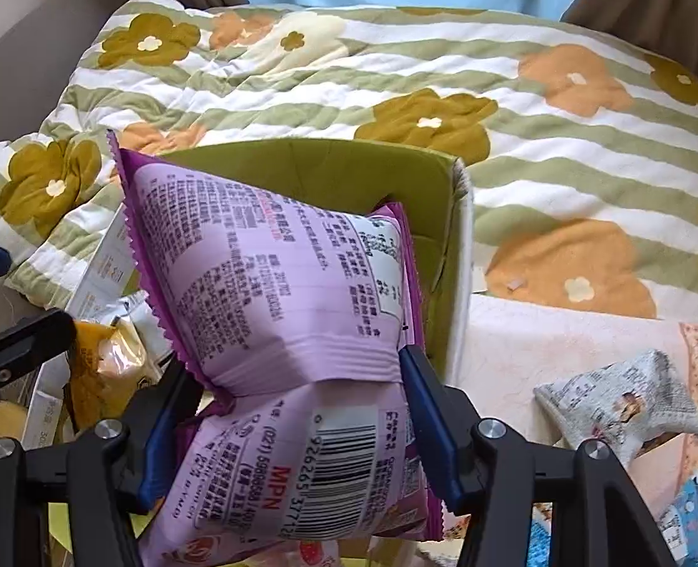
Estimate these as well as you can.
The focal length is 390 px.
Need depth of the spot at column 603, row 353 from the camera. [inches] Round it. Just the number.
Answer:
11
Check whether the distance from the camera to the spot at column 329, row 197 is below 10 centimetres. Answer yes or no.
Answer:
No.
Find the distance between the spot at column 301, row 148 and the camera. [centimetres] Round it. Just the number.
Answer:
25
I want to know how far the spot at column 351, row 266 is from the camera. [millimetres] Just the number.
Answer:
104
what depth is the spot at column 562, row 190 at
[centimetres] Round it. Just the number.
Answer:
53
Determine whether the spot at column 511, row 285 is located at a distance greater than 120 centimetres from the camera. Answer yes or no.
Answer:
No.
